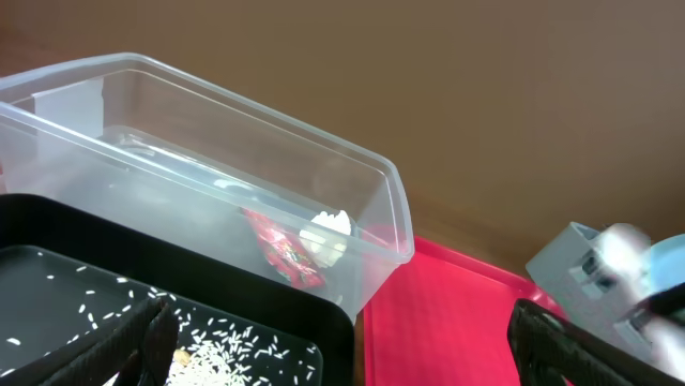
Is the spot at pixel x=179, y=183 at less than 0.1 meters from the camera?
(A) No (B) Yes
(A) No
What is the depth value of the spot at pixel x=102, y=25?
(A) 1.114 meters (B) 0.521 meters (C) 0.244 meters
(B) 0.521 meters
